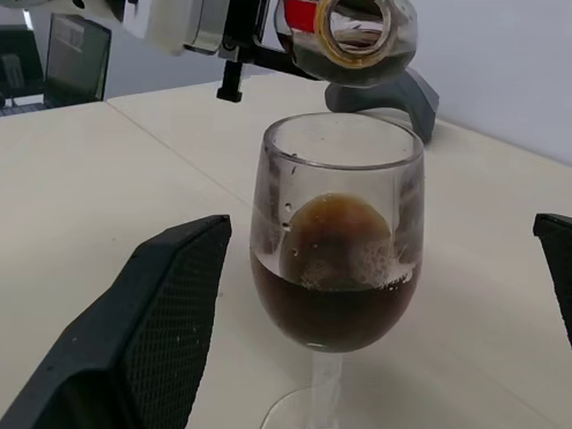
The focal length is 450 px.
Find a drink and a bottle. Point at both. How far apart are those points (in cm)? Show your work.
Drink: at (339, 290), depth ≈ 16.4 cm
Bottle: at (328, 38), depth ≈ 16.8 cm
Gap across the image ≈ 9.3 cm
Depth gap = 16.8 − 16.4 = 0.4 cm
Distance = √(gap across the image² + depth gap²) = √(9.3² + 0.4²) = 9.3 cm
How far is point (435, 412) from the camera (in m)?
0.271
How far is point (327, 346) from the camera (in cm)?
17.6
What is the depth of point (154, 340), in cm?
6.4
